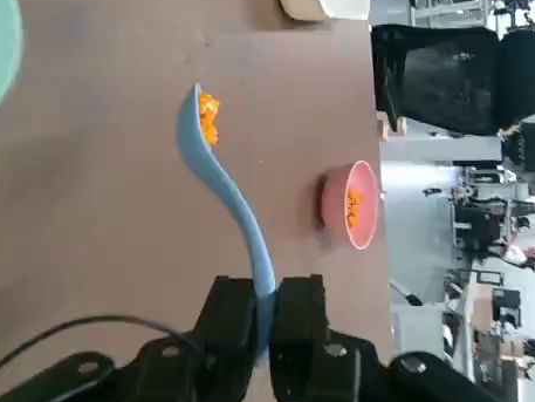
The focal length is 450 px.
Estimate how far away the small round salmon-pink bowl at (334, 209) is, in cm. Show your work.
Physical size ≈ 11.5 cm
Edges: (346, 243), (352, 164)
Size in the image = √((352 − 346)² + (243 − 164)²) = 79 px
Distance from the camera = focal length × physical size / size in the image = 450 × 11.5 / 79 = 65.5 cm
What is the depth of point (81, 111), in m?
0.322
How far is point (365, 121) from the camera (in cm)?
89.8
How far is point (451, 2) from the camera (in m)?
5.454
